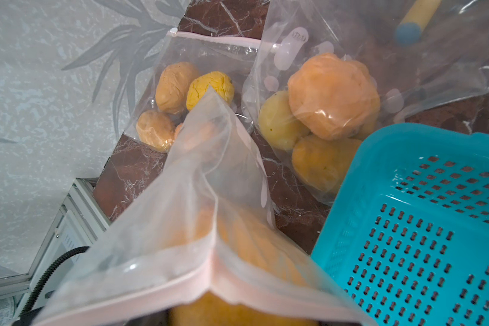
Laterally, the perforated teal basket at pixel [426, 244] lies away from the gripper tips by 20.1 centimetres right.
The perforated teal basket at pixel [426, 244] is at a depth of 22.0 centimetres.
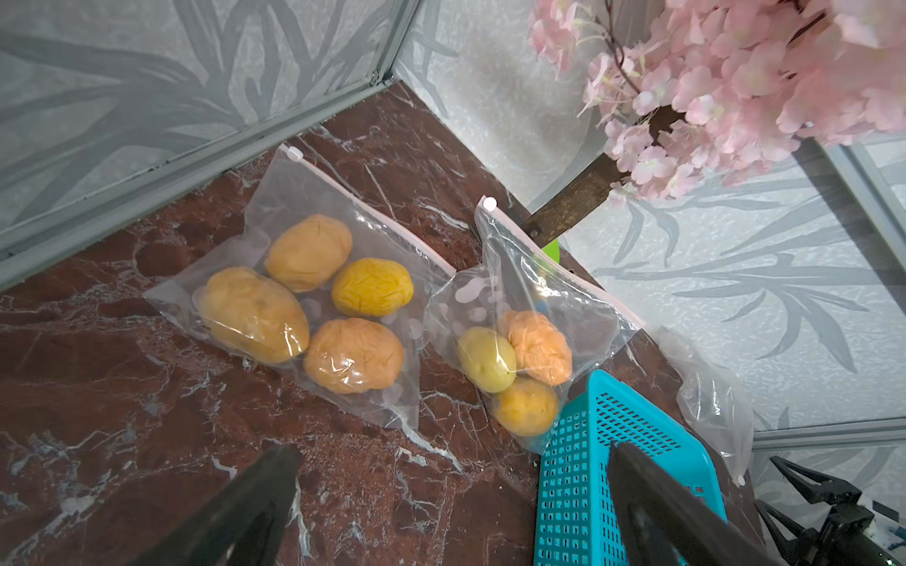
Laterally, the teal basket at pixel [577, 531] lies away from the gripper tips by 12.2 centimetres right.
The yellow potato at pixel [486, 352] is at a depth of 34.1 centimetres.
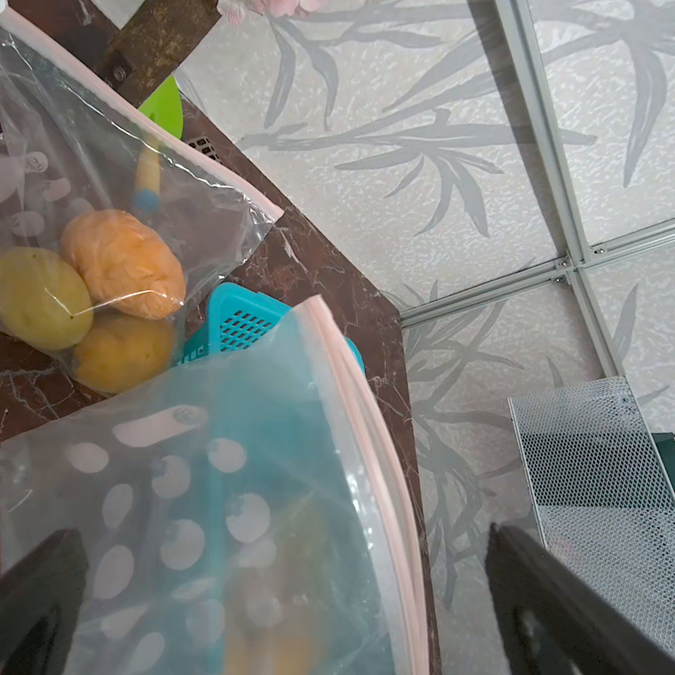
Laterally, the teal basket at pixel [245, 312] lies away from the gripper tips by 3.8 centimetres left.
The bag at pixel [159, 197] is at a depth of 33.9 centimetres.
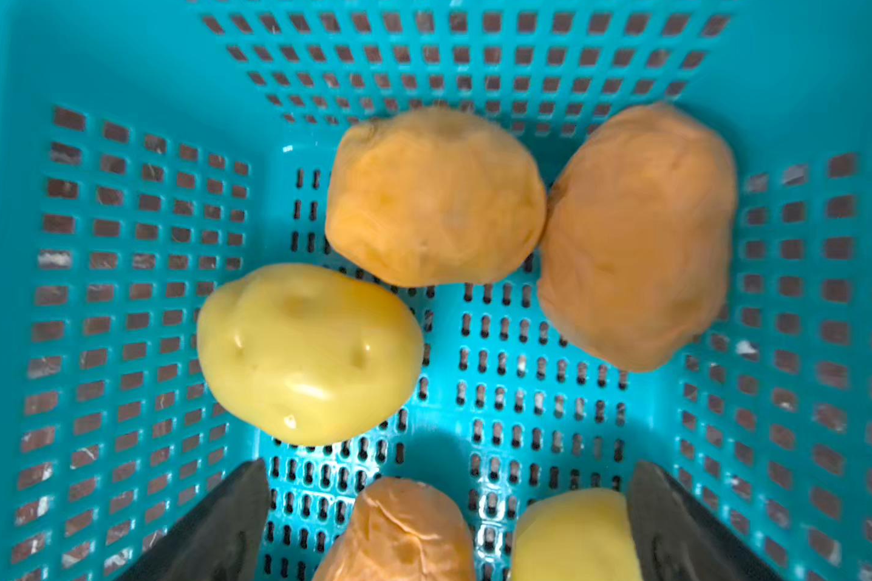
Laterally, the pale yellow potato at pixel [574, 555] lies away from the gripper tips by 4.5 centimetres right.
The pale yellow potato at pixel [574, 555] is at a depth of 14.3 centimetres.
